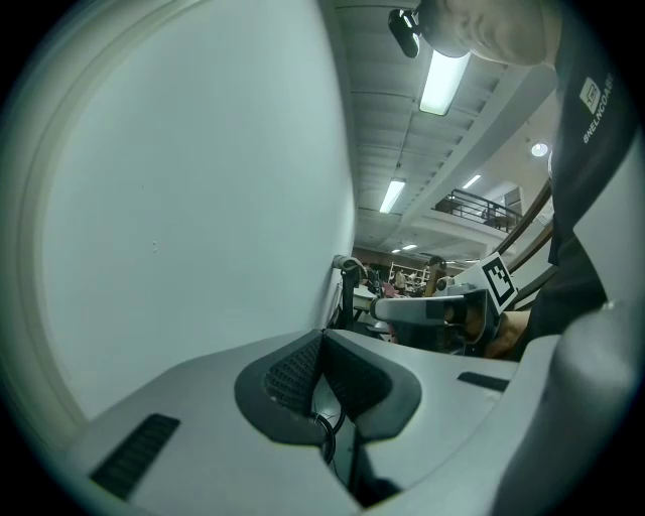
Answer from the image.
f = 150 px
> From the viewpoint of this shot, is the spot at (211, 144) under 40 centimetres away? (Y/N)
Y
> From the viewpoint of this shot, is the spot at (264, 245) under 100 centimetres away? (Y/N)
Y
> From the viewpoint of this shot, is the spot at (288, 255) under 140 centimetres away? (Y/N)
Y
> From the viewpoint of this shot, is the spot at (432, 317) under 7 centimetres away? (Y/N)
N
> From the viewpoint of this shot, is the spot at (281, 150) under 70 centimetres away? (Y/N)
Y
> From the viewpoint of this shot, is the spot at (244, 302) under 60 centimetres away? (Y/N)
Y
